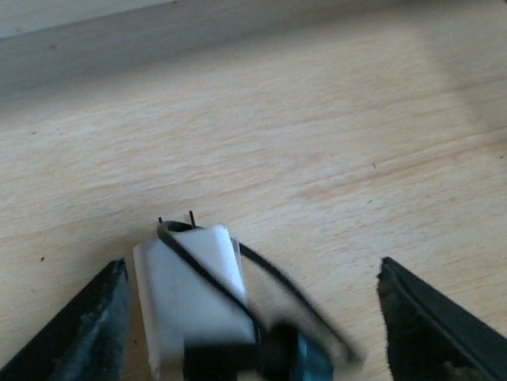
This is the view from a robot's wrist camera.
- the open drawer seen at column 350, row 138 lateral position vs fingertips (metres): right by 0.068
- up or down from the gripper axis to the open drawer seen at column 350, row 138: down
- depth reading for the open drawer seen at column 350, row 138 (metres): 0.235
